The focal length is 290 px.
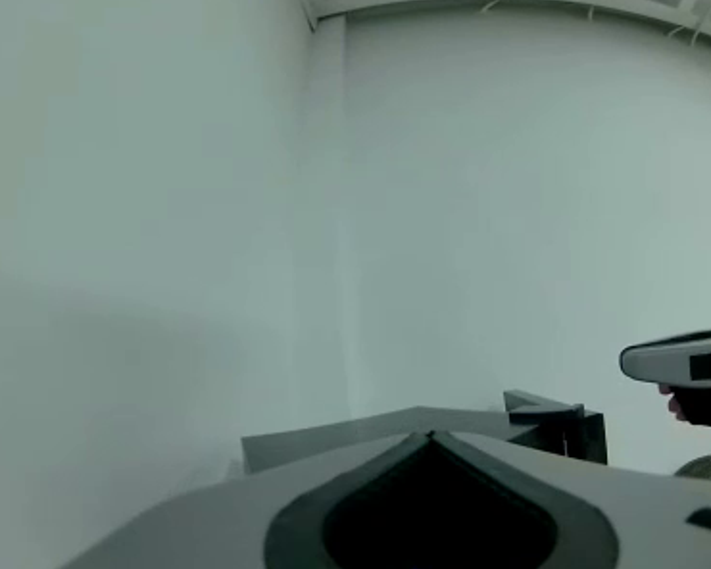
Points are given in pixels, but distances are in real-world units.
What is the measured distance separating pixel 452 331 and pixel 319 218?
1.708 ft

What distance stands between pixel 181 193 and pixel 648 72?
1928mm

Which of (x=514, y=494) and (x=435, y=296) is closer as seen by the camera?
(x=514, y=494)

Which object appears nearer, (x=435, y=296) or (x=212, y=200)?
(x=212, y=200)

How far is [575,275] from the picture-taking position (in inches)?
28.18

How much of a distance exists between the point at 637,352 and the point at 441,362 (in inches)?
25.01

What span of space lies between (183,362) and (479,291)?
0.725 m

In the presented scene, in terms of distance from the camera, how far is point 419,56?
103.0cm

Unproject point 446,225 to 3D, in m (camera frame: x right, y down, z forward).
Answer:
(0.275, -0.182, 0.845)

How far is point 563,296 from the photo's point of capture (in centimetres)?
71.4

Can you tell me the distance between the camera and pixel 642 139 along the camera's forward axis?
0.728 m

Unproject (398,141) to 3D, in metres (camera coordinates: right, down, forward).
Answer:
(0.137, -0.505, 0.951)

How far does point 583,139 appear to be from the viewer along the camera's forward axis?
0.791 meters

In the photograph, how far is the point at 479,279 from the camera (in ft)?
2.588

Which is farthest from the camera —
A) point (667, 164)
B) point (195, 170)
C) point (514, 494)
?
point (667, 164)

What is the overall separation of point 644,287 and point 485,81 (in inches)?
38.50

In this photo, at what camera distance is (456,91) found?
0.950 meters

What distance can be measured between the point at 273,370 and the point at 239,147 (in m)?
0.530

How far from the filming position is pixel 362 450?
0.315 ft

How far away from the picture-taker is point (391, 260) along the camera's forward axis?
2.833ft

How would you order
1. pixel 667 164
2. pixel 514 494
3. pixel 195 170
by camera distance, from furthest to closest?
pixel 667 164, pixel 195 170, pixel 514 494

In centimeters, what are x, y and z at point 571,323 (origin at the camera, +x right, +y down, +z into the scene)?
(62.3, 11.9, 69.3)
